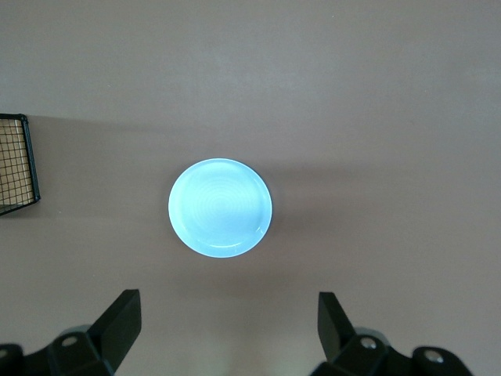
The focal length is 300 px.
Q1. I need the approach-axis distance from the fingertips to the plate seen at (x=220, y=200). Give it in centimetres.
A1. 39.4 cm

Q2. What lateral correction lines the TCP up with the plate? Give it in centimetres.
A2. left by 4.4 cm

